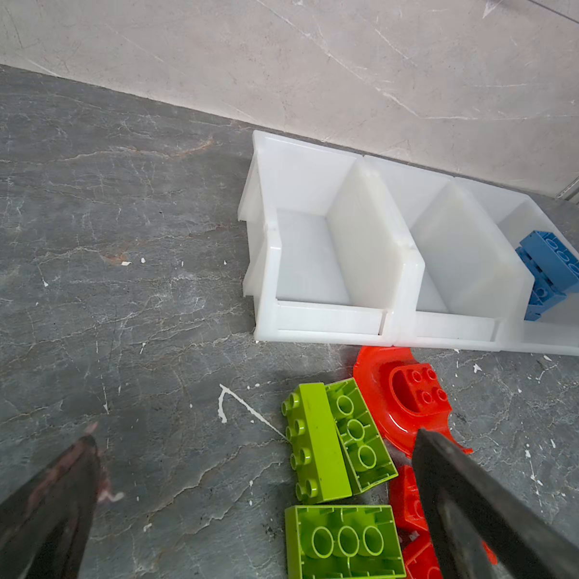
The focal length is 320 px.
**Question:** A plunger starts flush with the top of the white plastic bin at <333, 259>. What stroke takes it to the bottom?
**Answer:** 3.1 inches.

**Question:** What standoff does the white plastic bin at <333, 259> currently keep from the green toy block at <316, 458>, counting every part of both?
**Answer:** 1.6 inches.

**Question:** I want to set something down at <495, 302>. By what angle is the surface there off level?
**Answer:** 89°.

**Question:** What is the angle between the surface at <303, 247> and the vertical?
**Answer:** 89°.

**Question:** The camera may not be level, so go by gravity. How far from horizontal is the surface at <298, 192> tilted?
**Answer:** 90°.

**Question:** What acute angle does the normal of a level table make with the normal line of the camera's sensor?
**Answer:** 42°.

